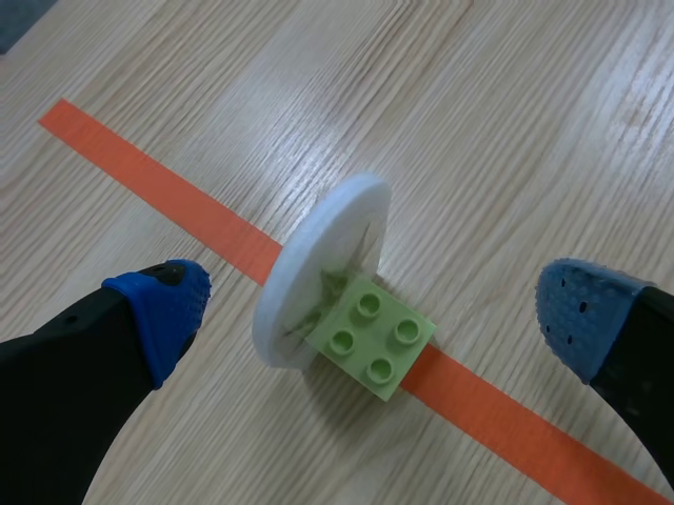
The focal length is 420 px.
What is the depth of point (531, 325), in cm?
16.0
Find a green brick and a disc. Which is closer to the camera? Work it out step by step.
Green brick: at (374, 336), depth ≈ 14.7 cm
Disc: at (321, 267), depth ≈ 10.8 cm
Comparison: 10.8 < 14.7
Closer: disc
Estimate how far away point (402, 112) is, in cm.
20.0
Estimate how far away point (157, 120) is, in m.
0.226
